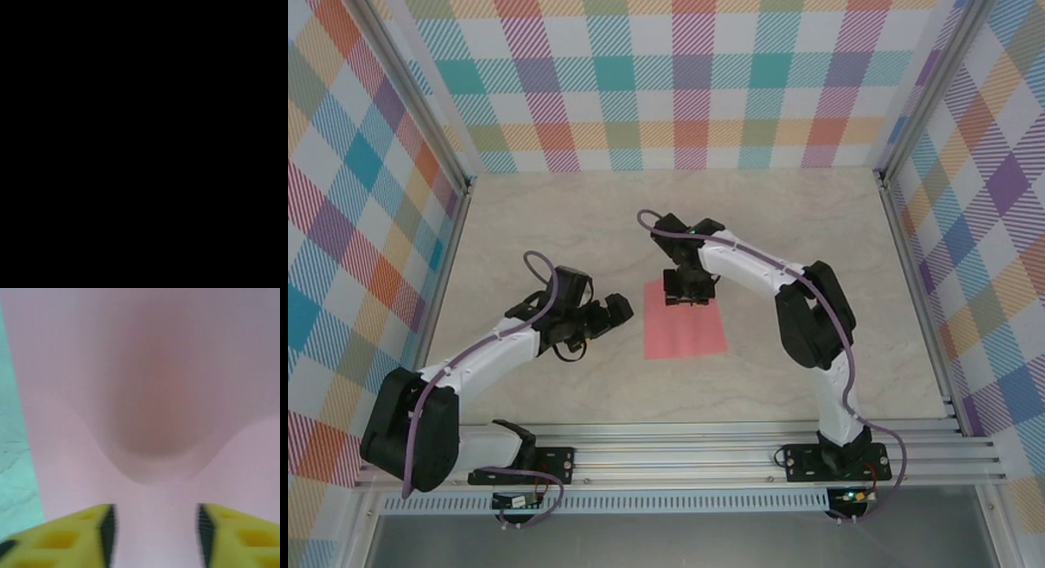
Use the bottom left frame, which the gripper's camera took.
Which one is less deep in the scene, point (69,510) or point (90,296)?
Point (90,296).
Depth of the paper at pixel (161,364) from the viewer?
12.1 centimeters.
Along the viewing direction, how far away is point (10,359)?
13.5 centimeters.
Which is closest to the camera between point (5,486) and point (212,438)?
Point (212,438).
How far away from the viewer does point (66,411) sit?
14.1 centimeters.
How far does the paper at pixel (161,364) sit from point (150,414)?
2.8 centimeters.
